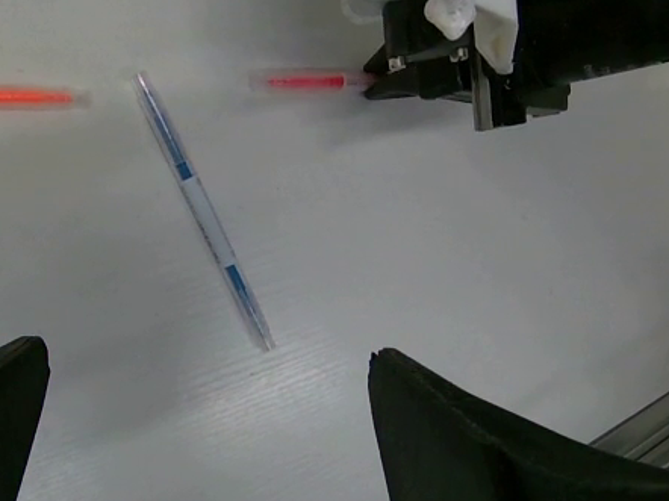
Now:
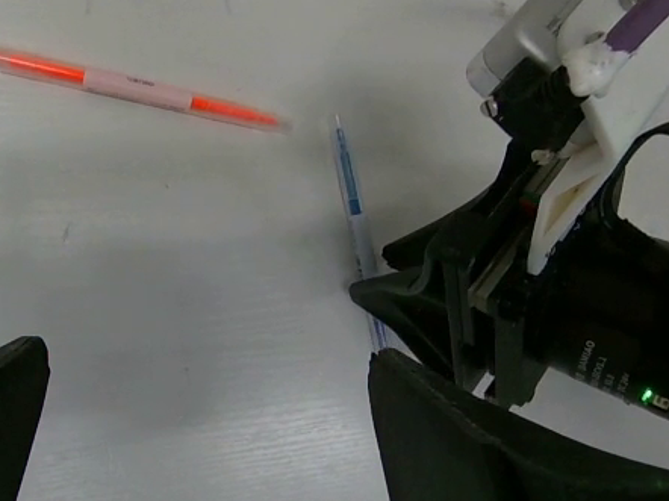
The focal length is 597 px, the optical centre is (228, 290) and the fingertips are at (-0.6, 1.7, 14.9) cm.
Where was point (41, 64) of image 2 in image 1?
out of view
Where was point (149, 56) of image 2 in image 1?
out of view
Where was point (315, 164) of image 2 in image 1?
[128, 133]
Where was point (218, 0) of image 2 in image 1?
out of view
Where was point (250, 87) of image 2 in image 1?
[30, 64]
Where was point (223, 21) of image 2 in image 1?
out of view
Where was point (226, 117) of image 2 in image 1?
[7, 104]
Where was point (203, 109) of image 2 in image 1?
out of view
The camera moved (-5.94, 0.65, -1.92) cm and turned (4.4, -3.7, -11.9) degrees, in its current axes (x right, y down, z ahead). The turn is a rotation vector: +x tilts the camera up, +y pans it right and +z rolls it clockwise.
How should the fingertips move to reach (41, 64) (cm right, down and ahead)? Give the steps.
In image 1: out of view, so can't triangulate
Estimated depth ≈ 24.8 cm
Right of the camera = (x - centre x) * depth / focal length = (41 - 228) * 24.8 / 597 = -7.8 cm
Down from the camera = (y - centre y) * depth / focal length = (64 - 290) * 24.8 / 597 = -9.4 cm
Offset = (right, down, depth) - fingertips = (-7.8, -9.4, 24.8) - (-0.6, 1.7, 14.9) = (-7.2, -11.1, 9.9) cm
Between the fingers? no
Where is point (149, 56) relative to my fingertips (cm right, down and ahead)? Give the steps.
In image 1: out of view, so can't triangulate
Estimated depth ≈ 26.6 cm
Right of the camera = (x - centre x) * depth / focal length = (149 - 228) * 26.6 / 597 = -3.5 cm
Down from the camera = (y - centre y) * depth / focal length = (56 - 290) * 26.6 / 597 = -10.4 cm
Offset = (right, down, depth) - fingertips = (-3.5, -10.4, 26.6) - (-0.6, 1.7, 14.9) = (-2.9, -12.1, 11.7) cm
Between the fingers? no
